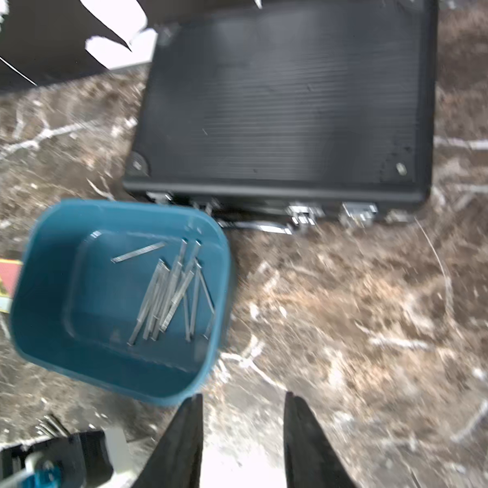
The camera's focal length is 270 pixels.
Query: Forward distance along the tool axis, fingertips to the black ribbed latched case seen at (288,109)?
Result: 0.226 meters
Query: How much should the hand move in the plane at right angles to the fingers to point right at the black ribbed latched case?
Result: Right by 0.044 meters and up by 0.083 meters
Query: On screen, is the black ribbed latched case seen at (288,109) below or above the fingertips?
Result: Above
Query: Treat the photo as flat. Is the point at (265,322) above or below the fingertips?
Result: Above
